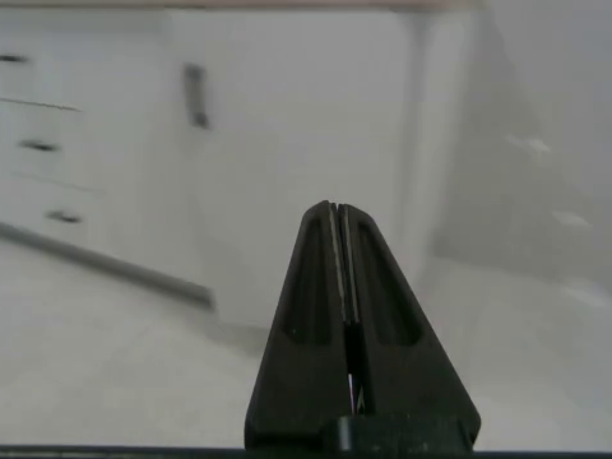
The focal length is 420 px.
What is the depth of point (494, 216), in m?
1.277
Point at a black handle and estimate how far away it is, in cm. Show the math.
Pixel: (193, 70)
Endpoints: (193, 64), (199, 127)
Size in the image = sqrt((199 - 193)^2 + (127 - 64)^2) = 63 px
Actual size: about 11.8 cm
Depth = focal length * actual size / size in the image = 420 * 11.8 / 63 = 78.7 cm
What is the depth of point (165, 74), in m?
0.820
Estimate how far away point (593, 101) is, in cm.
103.1
